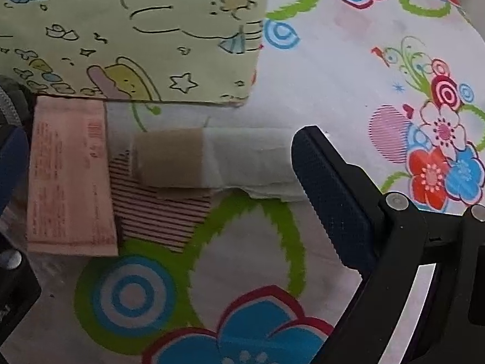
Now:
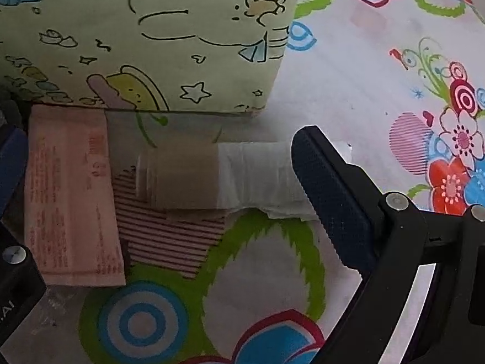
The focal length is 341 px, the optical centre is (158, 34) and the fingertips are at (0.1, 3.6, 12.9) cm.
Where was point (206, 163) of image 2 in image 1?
[193, 148]
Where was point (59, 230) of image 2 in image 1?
[59, 203]
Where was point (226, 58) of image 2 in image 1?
[208, 50]
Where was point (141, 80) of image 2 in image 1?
[135, 71]
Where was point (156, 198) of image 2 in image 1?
[147, 177]
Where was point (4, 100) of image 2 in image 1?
[13, 90]
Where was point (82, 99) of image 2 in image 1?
[83, 89]
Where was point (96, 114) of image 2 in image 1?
[95, 104]
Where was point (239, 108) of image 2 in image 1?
[224, 98]
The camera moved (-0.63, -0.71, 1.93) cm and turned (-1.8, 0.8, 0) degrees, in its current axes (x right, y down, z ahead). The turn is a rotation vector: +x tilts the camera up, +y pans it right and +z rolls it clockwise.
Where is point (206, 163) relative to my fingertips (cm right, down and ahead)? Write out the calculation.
Same point in image 1: (193, 148)
Lens distortion: too large to triangulate
Depth by eye ≈ 13.2 cm
Right of the camera ≈ 2.0 cm
Down from the camera ≈ 5.3 cm
Offset = (right, down, depth) - fingertips = (2.0, 5.3, 13.2) - (0.1, 3.6, 12.9) = (1.9, 1.7, 0.3) cm
Between the fingers? maybe
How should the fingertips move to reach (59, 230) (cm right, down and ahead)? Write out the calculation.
Same point in image 1: (59, 203)
Lens distortion: too large to triangulate
Depth by eye ≈ 11.7 cm
Right of the camera ≈ -4.0 cm
Down from the camera ≈ 7.9 cm
Offset = (right, down, depth) - fingertips = (-4.0, 7.9, 11.7) - (0.1, 3.6, 12.9) = (-4.1, 4.3, -1.2) cm
Between the fingers? no
